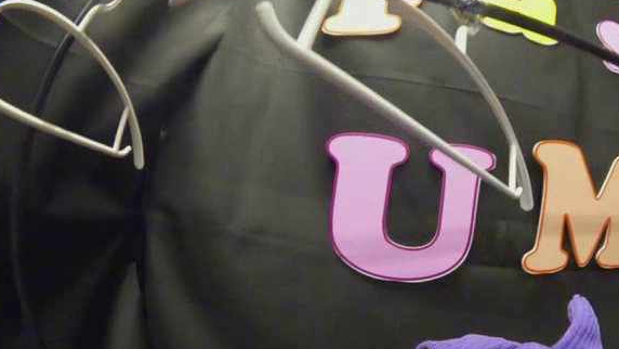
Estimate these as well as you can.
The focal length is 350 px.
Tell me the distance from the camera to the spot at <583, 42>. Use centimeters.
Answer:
Estimated at 24.3 centimetres.
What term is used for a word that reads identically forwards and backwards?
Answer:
A palindrome.
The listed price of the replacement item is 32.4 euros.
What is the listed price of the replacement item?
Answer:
The listed price of the replacement item is 32.4 euros.
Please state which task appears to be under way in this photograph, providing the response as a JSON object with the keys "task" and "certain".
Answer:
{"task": "possibly approaching or handling a purple fabric item near cut-out letters on a black surface", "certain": false}
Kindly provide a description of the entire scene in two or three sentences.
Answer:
A black, slightly creased, fabric-like surface fills most of the view, with colourful cut-out letters on it, including a purple U and an orange-brown M that is partly out of frame. Pale, thin curved frames, apparently the fingers of a gripper, extend from the upper part of the image. A piece of purple, ribbed fabric is partly visible at the lower right.
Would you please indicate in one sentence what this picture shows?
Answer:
The picture shows pale, curved gripper-like fingers above a black surface bearing colourful cut-out letters, with part of a purple fabric item at the bottom edge.
